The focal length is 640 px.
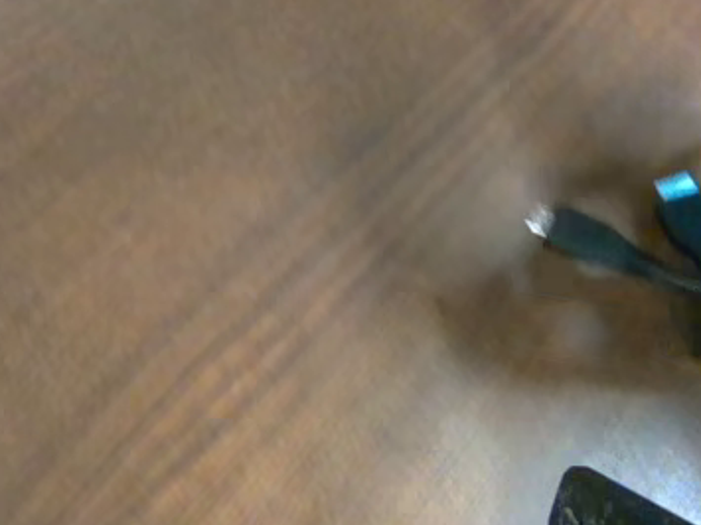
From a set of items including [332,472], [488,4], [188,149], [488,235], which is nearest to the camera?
[332,472]

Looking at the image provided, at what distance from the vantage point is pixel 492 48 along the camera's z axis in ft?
1.055

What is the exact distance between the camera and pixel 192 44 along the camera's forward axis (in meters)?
0.283

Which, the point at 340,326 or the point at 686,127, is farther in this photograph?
the point at 686,127

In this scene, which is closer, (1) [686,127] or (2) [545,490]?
(2) [545,490]

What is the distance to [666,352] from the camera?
286 millimetres

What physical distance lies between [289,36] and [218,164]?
0.076 meters

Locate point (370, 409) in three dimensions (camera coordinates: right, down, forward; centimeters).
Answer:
(0.7, 5.6, 24.6)

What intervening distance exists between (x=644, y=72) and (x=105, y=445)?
30.5 cm

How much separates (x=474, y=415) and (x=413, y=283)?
0.186ft

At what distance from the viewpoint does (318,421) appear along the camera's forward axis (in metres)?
0.239

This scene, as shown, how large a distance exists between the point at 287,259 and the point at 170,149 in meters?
0.068

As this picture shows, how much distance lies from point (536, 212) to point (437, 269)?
0.055 metres

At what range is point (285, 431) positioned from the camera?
235 millimetres

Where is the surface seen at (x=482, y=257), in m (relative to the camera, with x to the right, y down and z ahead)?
(0.054, -0.002, 0.280)

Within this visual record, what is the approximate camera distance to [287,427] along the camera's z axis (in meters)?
0.236

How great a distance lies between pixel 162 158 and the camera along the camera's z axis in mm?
260

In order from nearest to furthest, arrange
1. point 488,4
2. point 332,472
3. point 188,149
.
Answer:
point 332,472 → point 188,149 → point 488,4

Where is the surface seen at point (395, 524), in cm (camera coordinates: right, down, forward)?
(1.6, 9.4, 23.4)

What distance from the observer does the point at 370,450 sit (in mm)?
241

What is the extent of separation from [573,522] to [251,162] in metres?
0.204

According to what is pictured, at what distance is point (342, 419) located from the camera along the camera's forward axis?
0.242m

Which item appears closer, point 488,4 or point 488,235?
point 488,235
